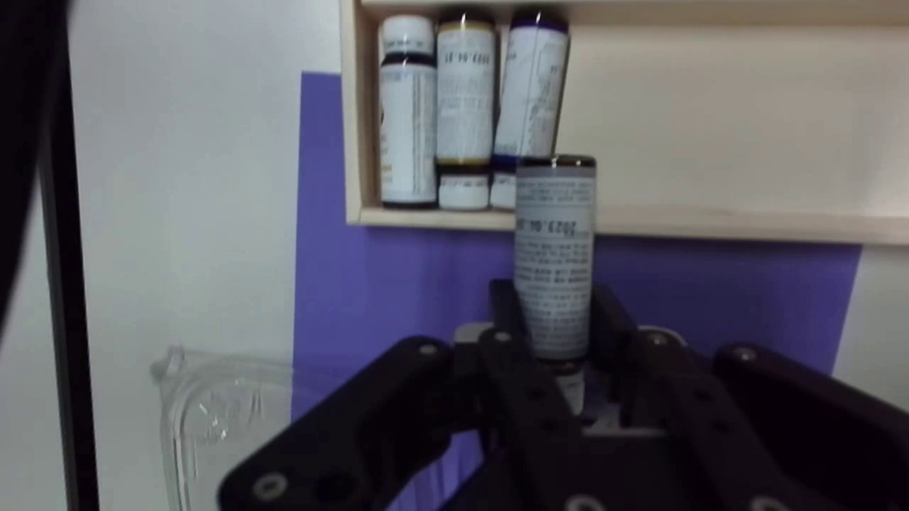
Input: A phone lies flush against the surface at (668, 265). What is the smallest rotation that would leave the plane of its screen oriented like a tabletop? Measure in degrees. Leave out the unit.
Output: 1
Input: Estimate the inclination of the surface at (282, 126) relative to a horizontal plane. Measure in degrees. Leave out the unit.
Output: 0
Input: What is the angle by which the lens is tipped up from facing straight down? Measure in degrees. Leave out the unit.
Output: 11
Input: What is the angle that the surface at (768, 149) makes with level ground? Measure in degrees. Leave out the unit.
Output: 1
